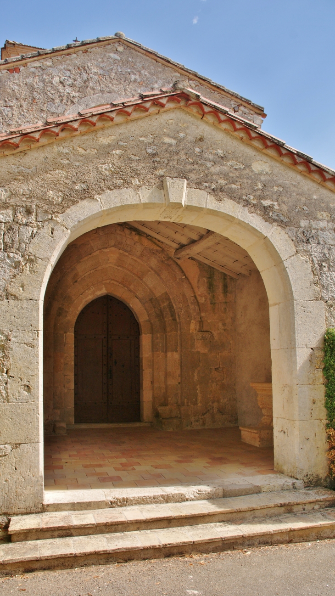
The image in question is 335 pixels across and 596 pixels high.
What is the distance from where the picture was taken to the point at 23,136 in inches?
163

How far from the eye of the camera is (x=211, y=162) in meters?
4.90

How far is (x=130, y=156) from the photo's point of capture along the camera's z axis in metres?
4.59

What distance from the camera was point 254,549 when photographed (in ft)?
12.1

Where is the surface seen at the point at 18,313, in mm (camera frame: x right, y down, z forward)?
(-1377, 142, 3979)

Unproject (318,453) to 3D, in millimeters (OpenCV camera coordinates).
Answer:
(1668, 1713, 4746)

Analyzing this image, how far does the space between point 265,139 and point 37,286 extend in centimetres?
311

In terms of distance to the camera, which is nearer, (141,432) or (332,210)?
(332,210)

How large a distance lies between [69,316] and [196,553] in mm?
4871

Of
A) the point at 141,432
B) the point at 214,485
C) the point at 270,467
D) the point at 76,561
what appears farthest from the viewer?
the point at 141,432

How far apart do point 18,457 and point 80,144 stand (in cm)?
309

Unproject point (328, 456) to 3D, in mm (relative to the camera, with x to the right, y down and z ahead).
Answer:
(1775, 1745, 4750)

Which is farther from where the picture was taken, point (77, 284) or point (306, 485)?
point (77, 284)

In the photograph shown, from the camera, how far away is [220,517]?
391 cm

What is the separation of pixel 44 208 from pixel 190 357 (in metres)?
4.35

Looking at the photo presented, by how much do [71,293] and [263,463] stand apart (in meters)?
4.30

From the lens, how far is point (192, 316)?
782 cm

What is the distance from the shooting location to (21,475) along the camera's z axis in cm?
378

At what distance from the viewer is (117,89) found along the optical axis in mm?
8328

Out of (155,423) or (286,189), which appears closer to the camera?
(286,189)

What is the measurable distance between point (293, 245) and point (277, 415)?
199 centimetres

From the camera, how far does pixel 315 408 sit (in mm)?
4789

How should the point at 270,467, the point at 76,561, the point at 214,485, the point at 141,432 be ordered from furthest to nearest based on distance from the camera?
1. the point at 141,432
2. the point at 270,467
3. the point at 214,485
4. the point at 76,561
